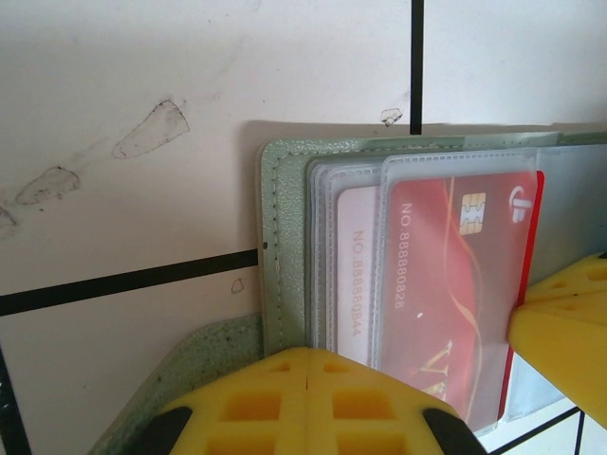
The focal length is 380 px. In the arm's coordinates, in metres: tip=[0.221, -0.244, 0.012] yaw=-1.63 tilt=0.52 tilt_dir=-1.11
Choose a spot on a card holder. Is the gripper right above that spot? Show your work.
Card holder: at (280, 246)
Where the gripper would land: (299, 357)
Offset right in the picture ≈ -0.007 m
Offset up in the picture ≈ 0.032 m
Picture right, in the arm's axes = (cos(yaw), sin(yaw)) = (cos(-1.63), sin(-1.63)) = (-0.059, -0.998)
Picture up, in the arm's axes = (-sin(yaw), cos(yaw)) = (0.998, -0.059)
Move = offset right × picture right + offset up × picture up = -0.007 × (-0.059, -0.998) + 0.032 × (0.998, -0.059) = (0.032, 0.005) m
New position = tip + move = (0.221, -0.244) + (0.032, 0.005) = (0.253, -0.239) m
Distance to move = √(0.032² + 0.005²) = 0.032 m
Lined up (within 0.02 m)? 0.032 ≥ 0.02, so no
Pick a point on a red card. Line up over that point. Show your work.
Red card: at (446, 284)
Where the gripper would land: (299, 357)
Offset right in the picture ≈ 0.038 m
Offset up in the picture ≈ 0.017 m
Picture right, in the arm's axes = (cos(yaw), sin(yaw)) = (cos(-1.63), sin(-1.63)) = (-0.059, -0.998)
Picture up, in the arm's axes = (-sin(yaw), cos(yaw)) = (0.998, -0.059)
Move = offset right × picture right + offset up × picture up = 0.038 × (-0.059, -0.998) + 0.017 × (0.998, -0.059) = (0.015, -0.039) m
New position = tip + move = (0.221, -0.244) + (0.015, -0.039) = (0.236, -0.283) m
Distance to move = √(0.015² + (-0.039)²) = 0.042 m
Lined up before moving (within 0.02 m)? 0.042 ≥ 0.02, so no
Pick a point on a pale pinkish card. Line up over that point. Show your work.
Pale pinkish card: at (353, 275)
Where the gripper would land: (299, 357)
Offset right in the picture ≈ 0.010 m
Offset up in the picture ≈ 0.024 m
Picture right, in the arm's axes = (cos(yaw), sin(yaw)) = (cos(-1.63), sin(-1.63)) = (-0.059, -0.998)
Picture up, in the arm's axes = (-sin(yaw), cos(yaw)) = (0.998, -0.059)
Move = offset right × picture right + offset up × picture up = 0.010 × (-0.059, -0.998) + 0.024 × (0.998, -0.059) = (0.023, -0.011) m
New position = tip + move = (0.221, -0.244) + (0.023, -0.011) = (0.244, -0.255) m
Distance to move = √(0.023² + (-0.011)²) = 0.025 m
Lined up before moving (within 0.02 m)? 0.025 ≥ 0.02, so no
